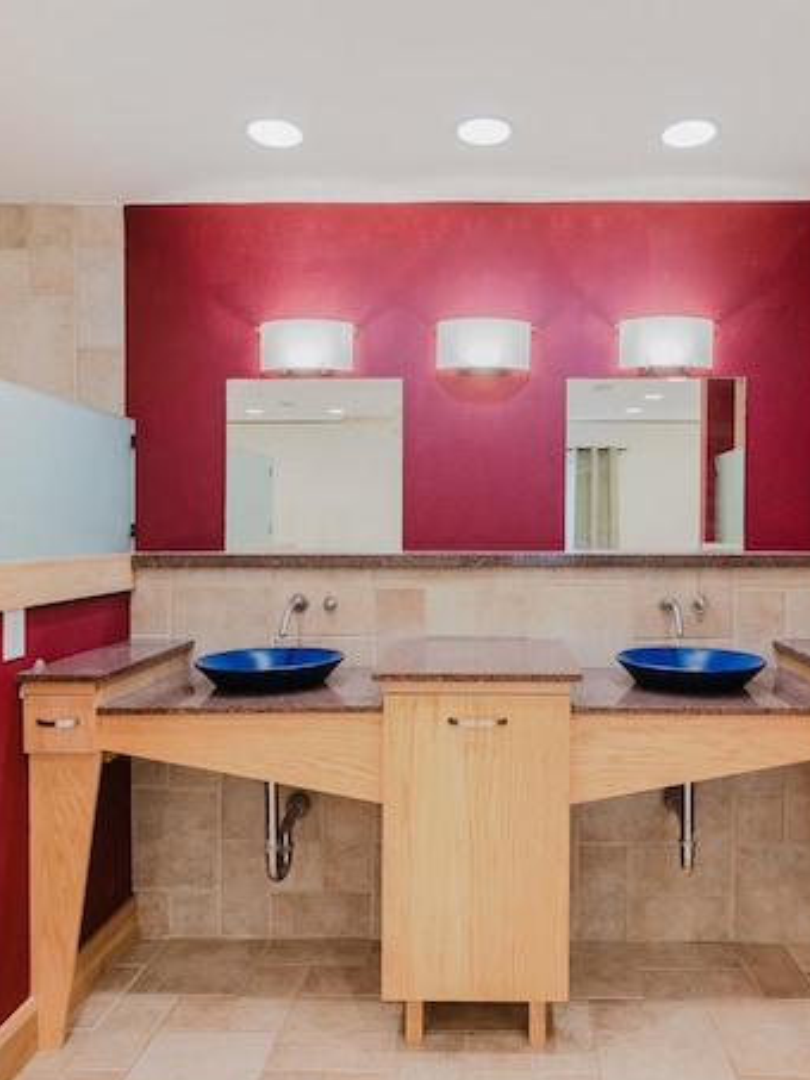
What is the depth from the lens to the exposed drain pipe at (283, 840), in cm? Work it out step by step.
Edge pixels: (278, 784), (278, 883)
Real size parallel to the image plane ≈ 28.0 cm
Size in pixels = 883 − 784 = 99 px
Focal length ≈ 910 px
Depth = focal length × real size / size in pixels = 910 × 28.0 / 99 = 257.4 cm
